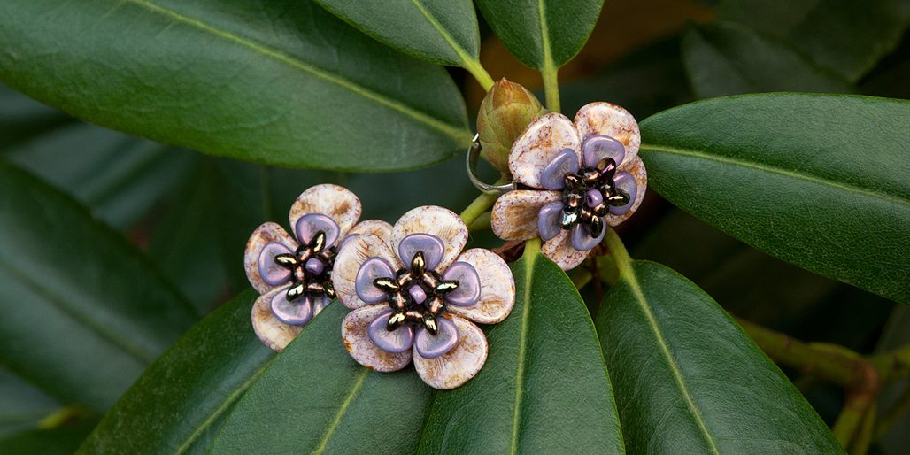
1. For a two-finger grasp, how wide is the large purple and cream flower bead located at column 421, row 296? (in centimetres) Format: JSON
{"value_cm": 3}
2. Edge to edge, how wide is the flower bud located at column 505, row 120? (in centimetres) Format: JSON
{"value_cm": 1}
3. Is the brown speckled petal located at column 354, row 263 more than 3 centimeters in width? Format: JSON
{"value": false}
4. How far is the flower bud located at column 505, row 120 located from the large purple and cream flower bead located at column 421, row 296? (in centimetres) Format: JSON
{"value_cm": 4}
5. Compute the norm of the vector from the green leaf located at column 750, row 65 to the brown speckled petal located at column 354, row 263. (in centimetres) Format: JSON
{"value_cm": 14}
